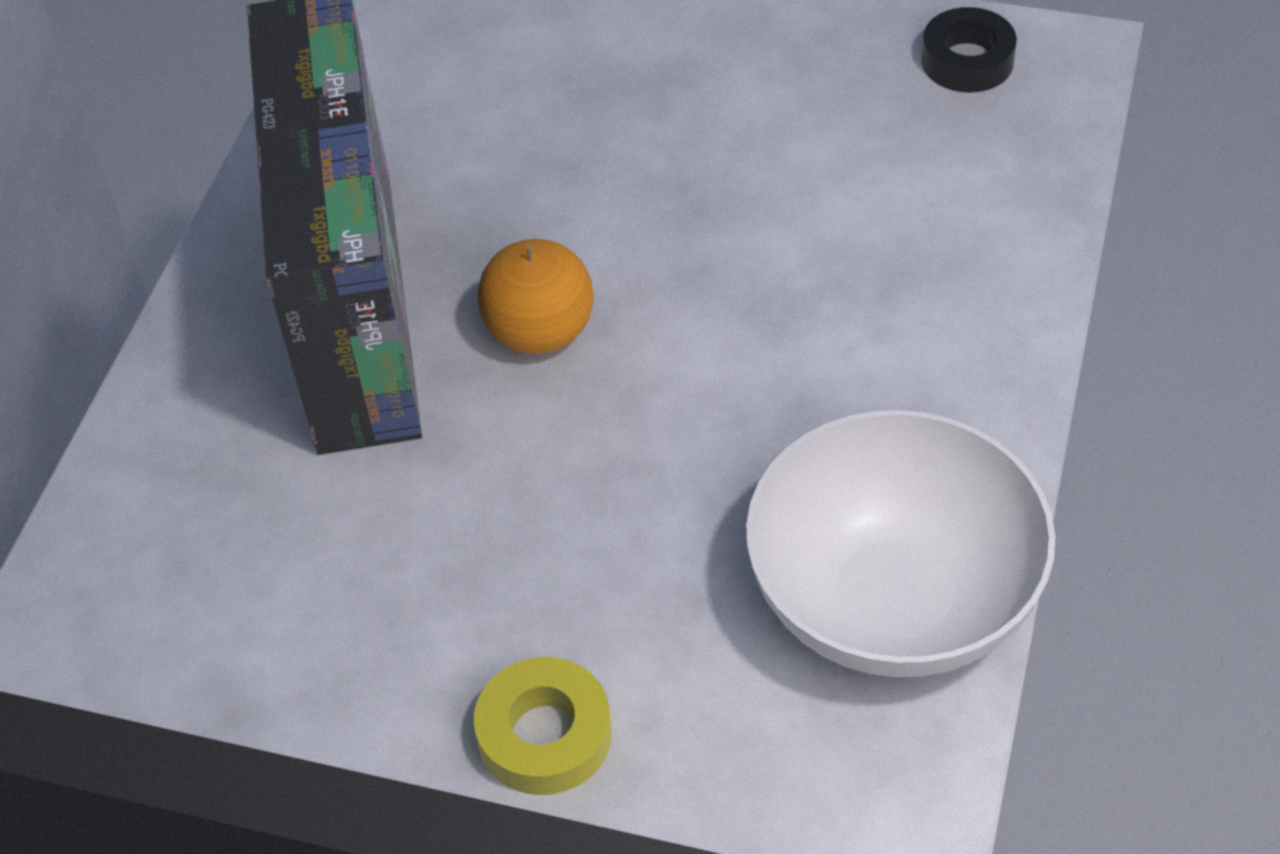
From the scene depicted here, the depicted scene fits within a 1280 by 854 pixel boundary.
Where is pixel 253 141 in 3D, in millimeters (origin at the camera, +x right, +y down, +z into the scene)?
(-238, -176, 1266)

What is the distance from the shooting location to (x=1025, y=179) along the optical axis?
121.3cm

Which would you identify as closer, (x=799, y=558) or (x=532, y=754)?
(x=532, y=754)

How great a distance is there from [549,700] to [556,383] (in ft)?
0.671

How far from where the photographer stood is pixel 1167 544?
73.94 inches

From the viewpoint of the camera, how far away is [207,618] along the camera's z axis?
105.3 centimetres

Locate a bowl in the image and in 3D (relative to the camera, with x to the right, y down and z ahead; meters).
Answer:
(900,542), at (0.134, 0.059, 1.055)

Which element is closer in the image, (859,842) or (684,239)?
(859,842)

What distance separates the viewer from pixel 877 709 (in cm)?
100.0

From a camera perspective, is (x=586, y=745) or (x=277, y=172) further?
(x=277, y=172)

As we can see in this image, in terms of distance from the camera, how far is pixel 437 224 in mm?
1215

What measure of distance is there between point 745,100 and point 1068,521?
0.770 m

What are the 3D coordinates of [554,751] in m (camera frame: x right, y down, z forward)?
(-0.041, 0.154, 0.974)

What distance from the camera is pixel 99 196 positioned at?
1713 mm

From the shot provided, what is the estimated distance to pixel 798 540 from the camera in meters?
1.044

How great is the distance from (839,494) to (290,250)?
304 mm

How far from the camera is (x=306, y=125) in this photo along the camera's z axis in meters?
1.063

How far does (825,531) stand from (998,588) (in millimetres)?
93
